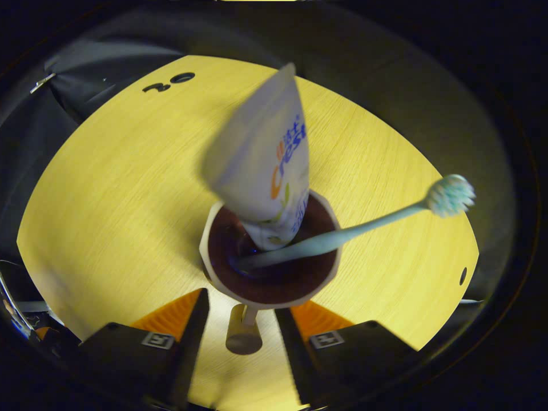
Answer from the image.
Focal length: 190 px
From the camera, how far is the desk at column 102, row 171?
Somewhere near 185 mm.

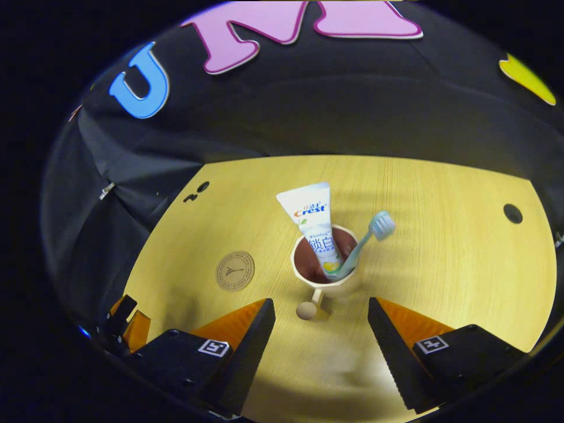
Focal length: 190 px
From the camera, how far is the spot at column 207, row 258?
Somewhere near 389 mm.

